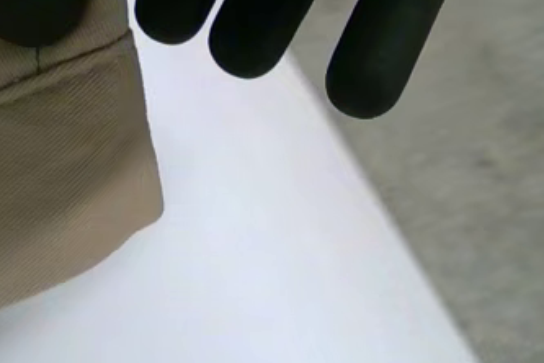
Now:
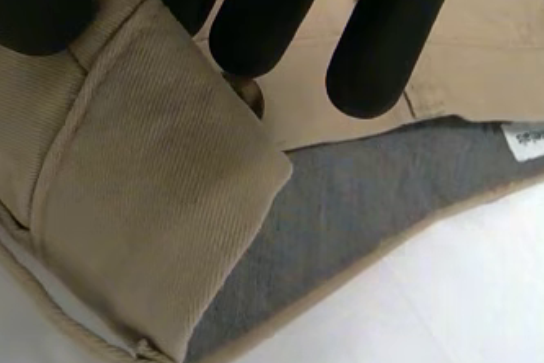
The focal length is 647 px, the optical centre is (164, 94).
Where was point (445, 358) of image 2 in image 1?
out of view
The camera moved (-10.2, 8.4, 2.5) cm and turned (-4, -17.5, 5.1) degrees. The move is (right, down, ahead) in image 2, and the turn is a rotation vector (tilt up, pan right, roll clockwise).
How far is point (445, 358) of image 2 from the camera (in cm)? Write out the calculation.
In image 1: out of view, so can't triangulate
Estimated depth ≈ 20.4 cm
